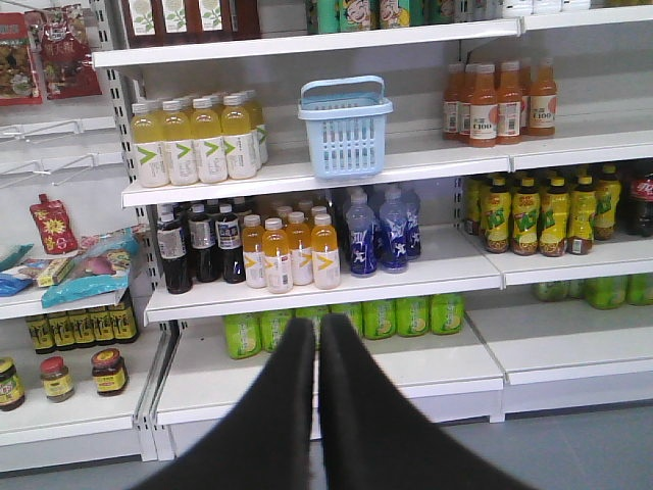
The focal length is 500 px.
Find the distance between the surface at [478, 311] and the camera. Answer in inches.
58.4 in
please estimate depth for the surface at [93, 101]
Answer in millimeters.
1389 mm
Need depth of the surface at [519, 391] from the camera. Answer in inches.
50.7 in
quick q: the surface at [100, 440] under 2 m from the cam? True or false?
True
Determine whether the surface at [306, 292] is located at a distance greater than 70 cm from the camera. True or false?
True
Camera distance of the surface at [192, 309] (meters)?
1.142 m
